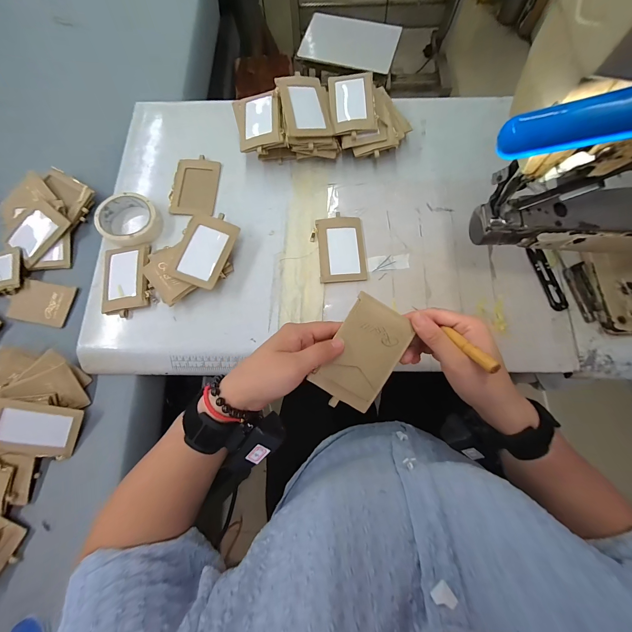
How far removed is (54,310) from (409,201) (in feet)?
2.073

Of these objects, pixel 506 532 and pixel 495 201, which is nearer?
pixel 506 532

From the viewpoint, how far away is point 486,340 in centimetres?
27.1

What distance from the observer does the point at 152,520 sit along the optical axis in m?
0.279

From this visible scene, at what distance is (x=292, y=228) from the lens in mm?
465

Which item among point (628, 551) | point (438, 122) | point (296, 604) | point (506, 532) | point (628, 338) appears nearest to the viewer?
point (296, 604)

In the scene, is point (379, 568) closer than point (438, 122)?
Yes

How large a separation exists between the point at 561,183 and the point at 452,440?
27.8 cm

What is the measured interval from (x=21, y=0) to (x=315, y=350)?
121.0 centimetres

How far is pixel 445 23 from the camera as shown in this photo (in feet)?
4.029

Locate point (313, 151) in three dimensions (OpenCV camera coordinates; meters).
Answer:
(-0.004, -0.268, 0.453)

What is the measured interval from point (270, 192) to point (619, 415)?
152.0cm

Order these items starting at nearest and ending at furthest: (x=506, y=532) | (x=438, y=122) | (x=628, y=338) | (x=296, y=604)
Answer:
(x=296, y=604)
(x=506, y=532)
(x=628, y=338)
(x=438, y=122)

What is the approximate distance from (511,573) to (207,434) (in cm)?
25.9

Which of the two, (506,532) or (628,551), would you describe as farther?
(628,551)

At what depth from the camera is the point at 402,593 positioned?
19.7 cm

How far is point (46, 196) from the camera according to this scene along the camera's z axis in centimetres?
51.0

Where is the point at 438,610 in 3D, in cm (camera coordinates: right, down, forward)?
(8.2, 19.7, 18.7)

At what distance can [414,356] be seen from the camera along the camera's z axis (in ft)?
1.013

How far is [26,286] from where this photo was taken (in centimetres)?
48.1

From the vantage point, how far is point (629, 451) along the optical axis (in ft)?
3.522

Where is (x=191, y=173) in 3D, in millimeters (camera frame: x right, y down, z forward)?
(-218, -248, 487)

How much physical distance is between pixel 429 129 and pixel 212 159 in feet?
1.306
